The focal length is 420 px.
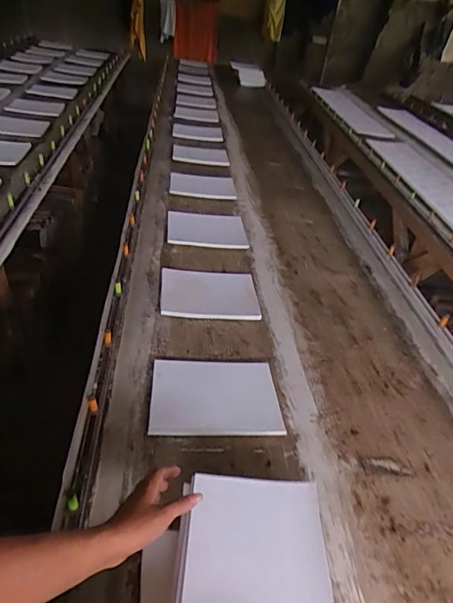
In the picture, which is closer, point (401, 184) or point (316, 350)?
point (316, 350)

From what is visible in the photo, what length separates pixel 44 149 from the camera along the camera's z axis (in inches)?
63.20

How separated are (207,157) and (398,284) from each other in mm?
1009

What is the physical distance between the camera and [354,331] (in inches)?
44.24

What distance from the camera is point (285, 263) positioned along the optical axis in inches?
52.60

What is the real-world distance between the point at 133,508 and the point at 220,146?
1778 millimetres

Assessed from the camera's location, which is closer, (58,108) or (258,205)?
(258,205)

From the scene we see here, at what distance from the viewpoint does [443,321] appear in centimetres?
111.7

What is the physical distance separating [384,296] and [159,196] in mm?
847

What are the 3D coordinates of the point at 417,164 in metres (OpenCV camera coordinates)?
(0.994, -0.711, 2.184)

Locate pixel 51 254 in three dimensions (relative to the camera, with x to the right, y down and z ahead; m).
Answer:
(-0.771, -0.205, 1.852)

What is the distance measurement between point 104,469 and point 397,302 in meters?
0.924

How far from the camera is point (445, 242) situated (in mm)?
1655

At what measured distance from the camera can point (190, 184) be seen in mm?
1636

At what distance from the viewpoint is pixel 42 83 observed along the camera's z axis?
207.7cm

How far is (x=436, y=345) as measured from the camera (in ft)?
3.596

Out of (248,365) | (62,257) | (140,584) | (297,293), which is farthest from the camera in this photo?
(62,257)

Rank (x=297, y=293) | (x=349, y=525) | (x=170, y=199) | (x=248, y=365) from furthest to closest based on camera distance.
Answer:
1. (x=170, y=199)
2. (x=297, y=293)
3. (x=248, y=365)
4. (x=349, y=525)

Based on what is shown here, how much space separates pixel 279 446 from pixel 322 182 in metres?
1.333

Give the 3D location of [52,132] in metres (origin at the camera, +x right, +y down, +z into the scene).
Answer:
(-0.731, -0.709, 1.764)

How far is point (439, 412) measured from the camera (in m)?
0.940

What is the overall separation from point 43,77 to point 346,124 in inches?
66.40

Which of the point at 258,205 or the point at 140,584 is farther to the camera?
the point at 258,205
